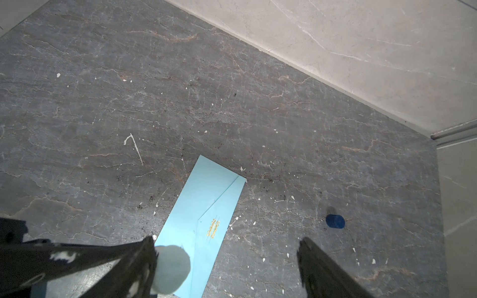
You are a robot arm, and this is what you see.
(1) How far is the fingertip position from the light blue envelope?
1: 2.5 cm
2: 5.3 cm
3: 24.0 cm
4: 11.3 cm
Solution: 3
